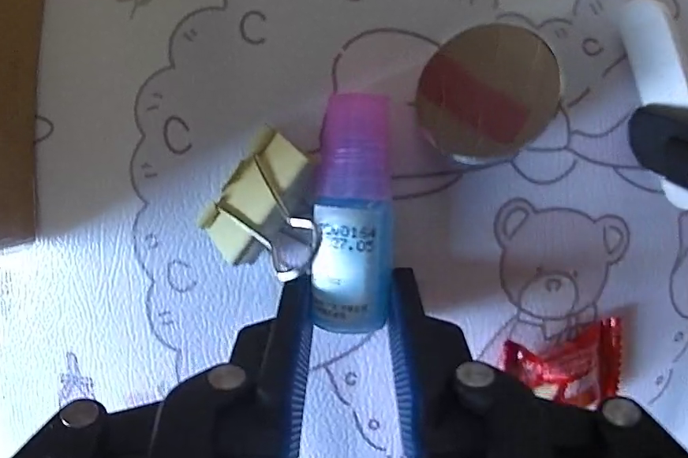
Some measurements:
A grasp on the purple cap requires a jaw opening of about 0.016 m.
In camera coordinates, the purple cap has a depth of 0.116 m.
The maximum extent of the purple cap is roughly 0.026 m.
